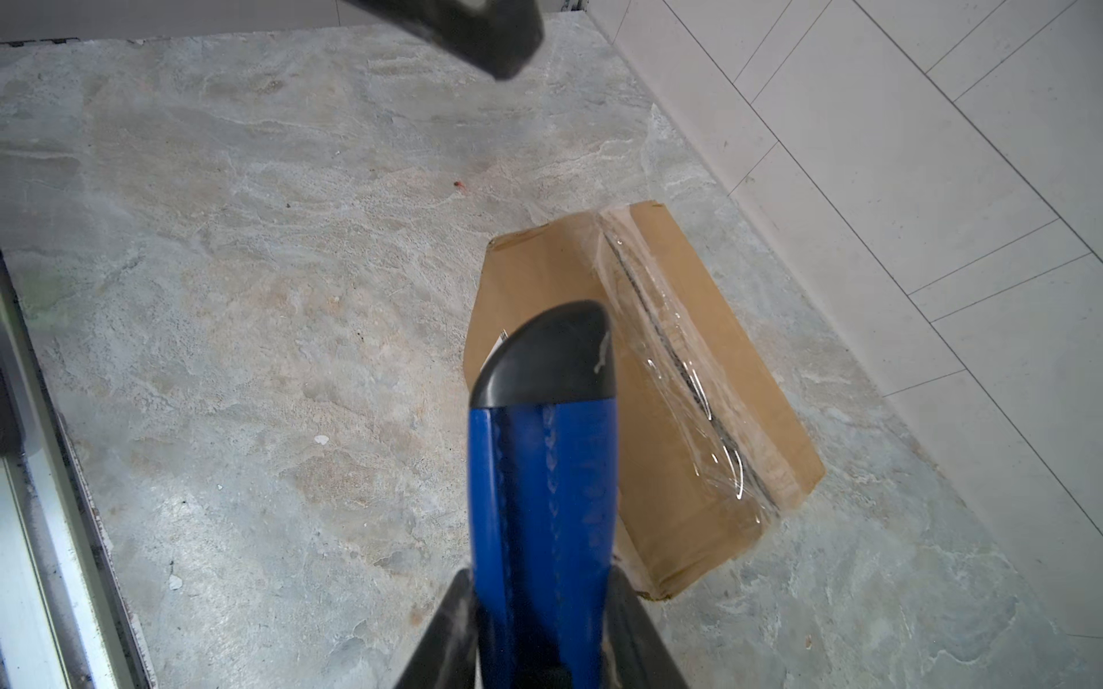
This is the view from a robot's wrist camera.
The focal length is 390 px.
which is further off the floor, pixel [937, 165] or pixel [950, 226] Pixel [937, 165].
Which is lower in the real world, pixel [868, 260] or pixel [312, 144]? Pixel [312, 144].
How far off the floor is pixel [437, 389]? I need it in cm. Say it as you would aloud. Zero centimetres.
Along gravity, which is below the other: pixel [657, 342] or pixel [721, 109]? Pixel [721, 109].
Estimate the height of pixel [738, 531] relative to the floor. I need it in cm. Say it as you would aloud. Seventeen centimetres.
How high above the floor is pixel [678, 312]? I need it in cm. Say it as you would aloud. Sixteen centimetres.
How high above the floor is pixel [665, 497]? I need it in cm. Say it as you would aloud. Sixteen centimetres.
